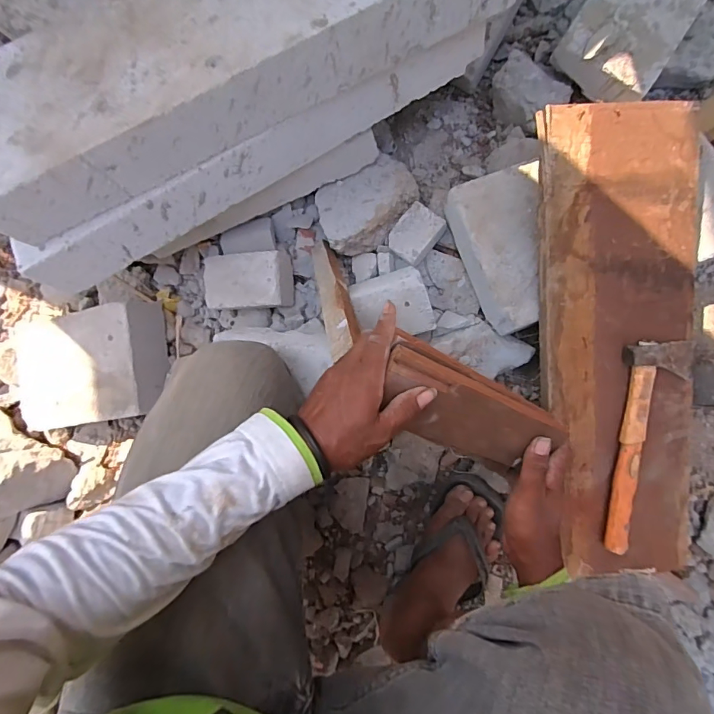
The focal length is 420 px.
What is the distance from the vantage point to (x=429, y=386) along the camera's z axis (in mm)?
391

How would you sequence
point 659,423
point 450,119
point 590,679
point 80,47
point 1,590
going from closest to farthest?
point 590,679
point 1,590
point 80,47
point 659,423
point 450,119

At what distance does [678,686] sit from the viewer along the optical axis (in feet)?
0.682

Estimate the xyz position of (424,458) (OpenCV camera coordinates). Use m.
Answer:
(0.102, 0.146, 0.625)

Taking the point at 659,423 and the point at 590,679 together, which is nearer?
the point at 590,679

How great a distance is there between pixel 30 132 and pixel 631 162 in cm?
65.1

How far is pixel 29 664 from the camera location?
25.4 centimetres

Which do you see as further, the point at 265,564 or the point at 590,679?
the point at 265,564

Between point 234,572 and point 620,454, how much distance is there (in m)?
0.448

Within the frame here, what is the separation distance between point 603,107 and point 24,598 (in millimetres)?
657

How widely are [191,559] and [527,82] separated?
2.240 feet

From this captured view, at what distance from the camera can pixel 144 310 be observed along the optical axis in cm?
68.6

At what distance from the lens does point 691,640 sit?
60.0cm

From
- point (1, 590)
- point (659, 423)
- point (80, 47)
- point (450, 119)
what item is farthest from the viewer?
point (450, 119)

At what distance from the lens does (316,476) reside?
1.201ft

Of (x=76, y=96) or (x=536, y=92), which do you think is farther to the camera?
(x=536, y=92)

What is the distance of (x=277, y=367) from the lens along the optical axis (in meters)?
0.483

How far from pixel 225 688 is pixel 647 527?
0.503 metres

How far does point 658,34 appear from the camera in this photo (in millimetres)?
483

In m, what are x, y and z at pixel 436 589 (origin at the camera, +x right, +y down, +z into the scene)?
(0.118, 0.332, 0.631)

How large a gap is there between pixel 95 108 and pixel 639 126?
586 millimetres

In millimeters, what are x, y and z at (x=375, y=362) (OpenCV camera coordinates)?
(18, 4, 375)

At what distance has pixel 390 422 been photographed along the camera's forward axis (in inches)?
14.65
